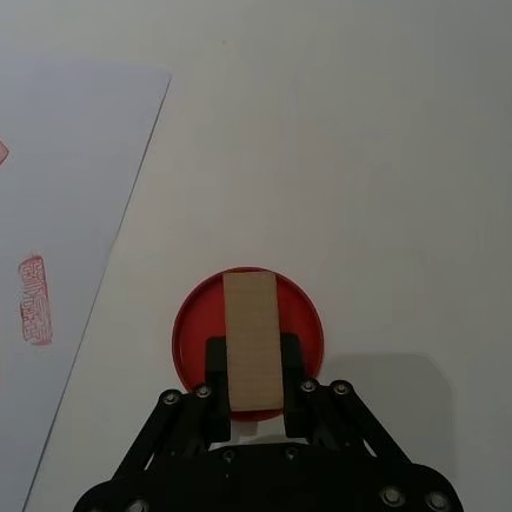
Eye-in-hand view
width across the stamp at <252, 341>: 1.8 cm
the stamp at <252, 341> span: 4.5 cm
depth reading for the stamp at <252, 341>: 15.7 cm
